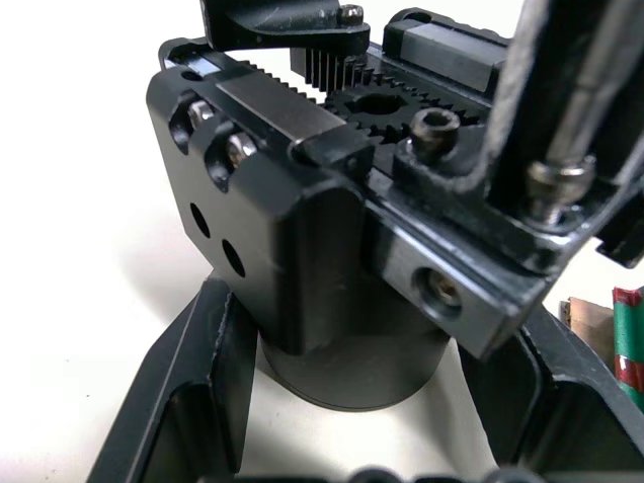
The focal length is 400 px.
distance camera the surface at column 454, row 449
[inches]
Around 3.3 inches.
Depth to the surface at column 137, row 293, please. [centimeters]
Around 10.3 centimeters.
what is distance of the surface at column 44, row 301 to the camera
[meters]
Around 0.101 meters.
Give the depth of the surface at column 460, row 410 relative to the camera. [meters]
Around 0.088 meters.
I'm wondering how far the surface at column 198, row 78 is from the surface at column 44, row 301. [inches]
Around 3.1 inches.
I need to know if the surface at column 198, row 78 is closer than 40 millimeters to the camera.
Nope.
